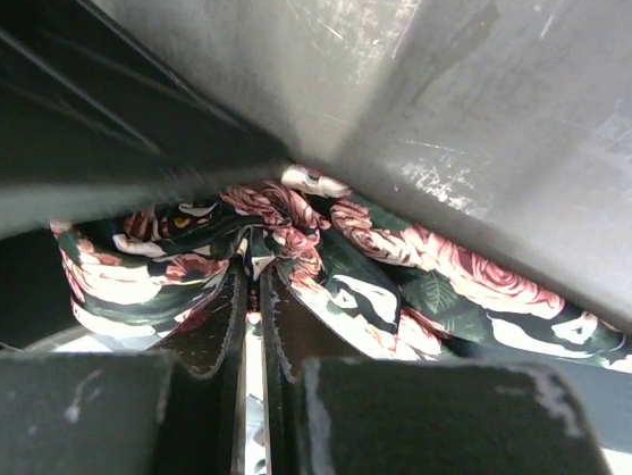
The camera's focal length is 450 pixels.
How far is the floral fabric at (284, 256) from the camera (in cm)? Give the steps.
Actual size ≈ 13.1 cm
Opposite edges: (56, 237), (526, 278)
Apparent size = √((526 − 56)² + (278 − 237)²) = 472 px
Depth = focal length × actual size ÷ apparent size = 450 × 13.1 ÷ 472 = 12.5 cm
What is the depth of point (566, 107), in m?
0.085
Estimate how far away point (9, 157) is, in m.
0.093
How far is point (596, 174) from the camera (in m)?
0.092
